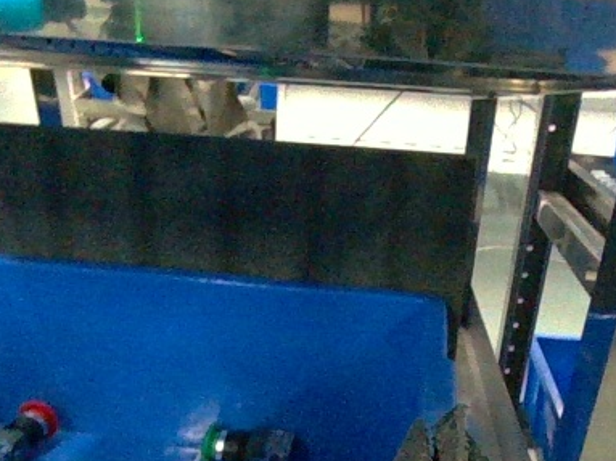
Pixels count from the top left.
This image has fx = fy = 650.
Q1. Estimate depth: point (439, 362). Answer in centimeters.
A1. 42.1

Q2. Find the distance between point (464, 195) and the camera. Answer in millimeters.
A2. 515

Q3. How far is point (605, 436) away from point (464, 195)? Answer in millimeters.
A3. 276

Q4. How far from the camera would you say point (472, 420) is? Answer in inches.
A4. 24.9

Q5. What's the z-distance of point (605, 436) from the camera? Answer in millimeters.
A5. 266

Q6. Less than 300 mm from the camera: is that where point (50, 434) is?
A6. Nope

